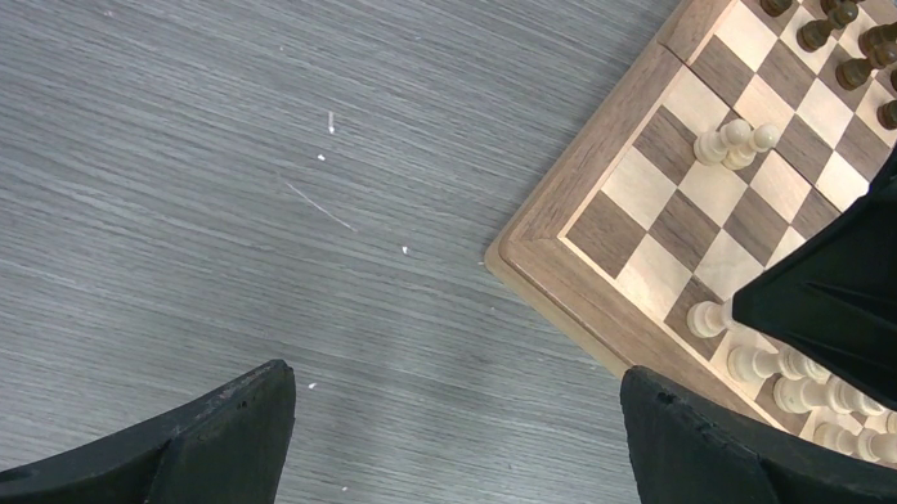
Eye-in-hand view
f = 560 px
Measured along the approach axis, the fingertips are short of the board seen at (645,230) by 0.115 m.
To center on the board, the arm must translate right.
